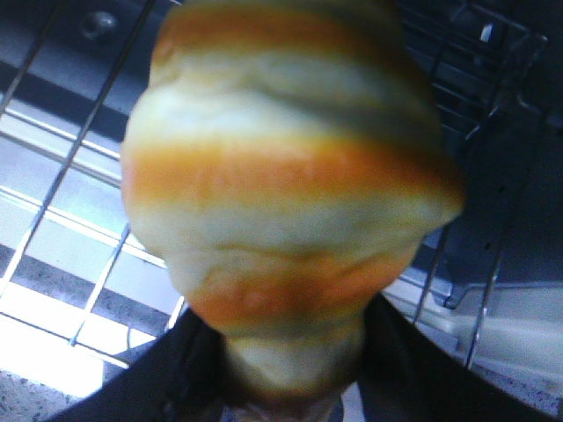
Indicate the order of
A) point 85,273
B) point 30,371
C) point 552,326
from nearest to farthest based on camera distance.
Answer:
1. point 552,326
2. point 85,273
3. point 30,371

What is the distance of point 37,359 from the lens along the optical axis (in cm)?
18.1

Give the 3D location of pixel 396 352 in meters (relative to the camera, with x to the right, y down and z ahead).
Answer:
(0.021, 0.028, 0.080)

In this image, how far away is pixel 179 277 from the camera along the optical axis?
0.09m

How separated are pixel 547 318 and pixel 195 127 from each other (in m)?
0.12

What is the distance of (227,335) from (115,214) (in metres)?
0.09

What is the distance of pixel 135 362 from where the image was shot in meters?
0.08

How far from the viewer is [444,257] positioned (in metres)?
0.18

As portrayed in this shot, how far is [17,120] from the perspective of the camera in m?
0.16

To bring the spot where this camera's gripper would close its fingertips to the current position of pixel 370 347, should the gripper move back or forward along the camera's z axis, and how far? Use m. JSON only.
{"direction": "back", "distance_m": 0.026}

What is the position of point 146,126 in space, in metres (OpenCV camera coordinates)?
(-0.026, -0.015, 0.085)

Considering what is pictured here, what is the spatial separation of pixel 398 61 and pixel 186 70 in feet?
0.14

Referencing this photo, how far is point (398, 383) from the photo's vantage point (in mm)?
73

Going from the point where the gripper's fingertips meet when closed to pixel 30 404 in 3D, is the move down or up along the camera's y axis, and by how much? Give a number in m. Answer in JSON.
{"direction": "down", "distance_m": 0.051}

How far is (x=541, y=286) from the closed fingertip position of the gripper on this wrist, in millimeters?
78

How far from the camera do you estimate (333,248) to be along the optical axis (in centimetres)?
8.0

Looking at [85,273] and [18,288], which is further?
[18,288]

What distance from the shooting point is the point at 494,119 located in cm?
19.3

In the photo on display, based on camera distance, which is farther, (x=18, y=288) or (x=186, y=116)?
(x=18, y=288)

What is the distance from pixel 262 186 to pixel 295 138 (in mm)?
10

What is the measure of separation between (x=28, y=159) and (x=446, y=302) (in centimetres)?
16.7

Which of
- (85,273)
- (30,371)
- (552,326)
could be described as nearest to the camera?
(552,326)

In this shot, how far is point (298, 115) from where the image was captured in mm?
77

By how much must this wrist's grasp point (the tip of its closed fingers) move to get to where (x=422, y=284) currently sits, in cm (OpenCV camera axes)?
(5.4, 0.1, 5.6)

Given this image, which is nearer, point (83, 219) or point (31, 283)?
point (83, 219)

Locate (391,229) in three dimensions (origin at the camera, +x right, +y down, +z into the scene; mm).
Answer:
(21, 5, 82)
